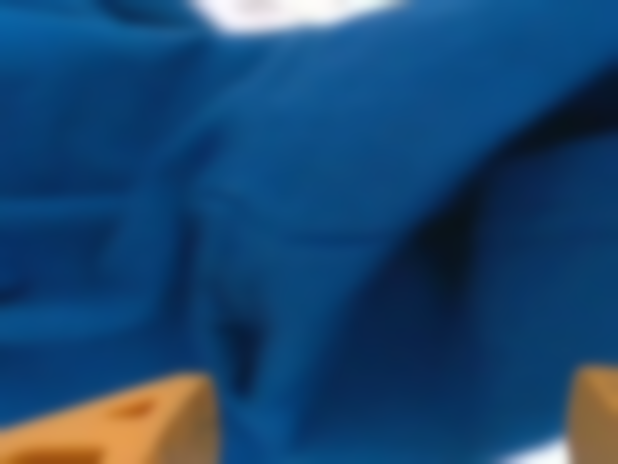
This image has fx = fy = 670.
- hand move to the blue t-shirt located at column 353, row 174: Left 0.008 metres, then up 0.012 metres, then forward 0.048 metres
